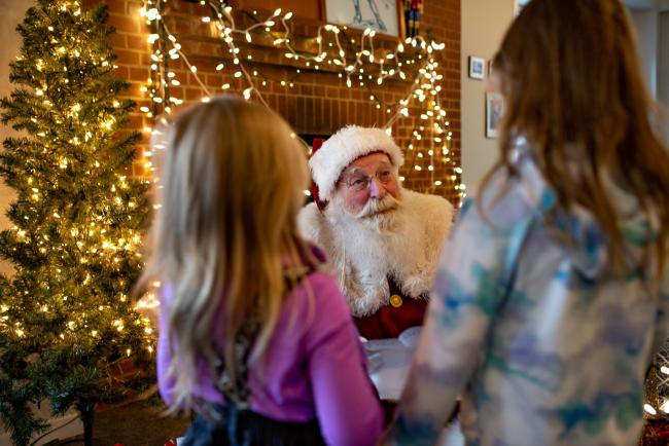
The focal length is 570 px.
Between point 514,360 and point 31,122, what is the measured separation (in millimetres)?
1934

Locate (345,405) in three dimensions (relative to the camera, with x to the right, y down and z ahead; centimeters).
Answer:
(2, 28, 87)

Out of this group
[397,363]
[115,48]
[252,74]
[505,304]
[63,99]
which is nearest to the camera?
[505,304]

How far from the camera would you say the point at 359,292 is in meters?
2.12

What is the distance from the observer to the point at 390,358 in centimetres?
168

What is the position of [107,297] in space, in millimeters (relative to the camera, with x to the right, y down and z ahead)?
(-902, 297, 2283)

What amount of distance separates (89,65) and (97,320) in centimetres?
98

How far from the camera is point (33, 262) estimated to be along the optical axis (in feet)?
7.00

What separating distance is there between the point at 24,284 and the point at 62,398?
0.45 m

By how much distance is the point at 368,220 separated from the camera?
224 cm

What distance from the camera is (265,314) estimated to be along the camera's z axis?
838 mm

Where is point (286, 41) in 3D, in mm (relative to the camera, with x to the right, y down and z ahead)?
(-292, -1109, 3508)

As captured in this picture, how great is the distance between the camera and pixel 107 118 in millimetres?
2264

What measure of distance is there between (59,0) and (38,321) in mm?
1191

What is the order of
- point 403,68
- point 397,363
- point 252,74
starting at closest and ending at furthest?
point 397,363 → point 252,74 → point 403,68

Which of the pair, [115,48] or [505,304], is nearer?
[505,304]

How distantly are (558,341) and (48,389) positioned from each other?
1934 mm

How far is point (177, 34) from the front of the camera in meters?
3.02

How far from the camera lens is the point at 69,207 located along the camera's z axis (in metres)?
2.19

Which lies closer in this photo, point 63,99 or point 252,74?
point 63,99

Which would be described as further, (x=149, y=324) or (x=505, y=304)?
(x=149, y=324)

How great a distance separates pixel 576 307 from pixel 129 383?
6.75ft

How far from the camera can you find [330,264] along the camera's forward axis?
2.15 metres
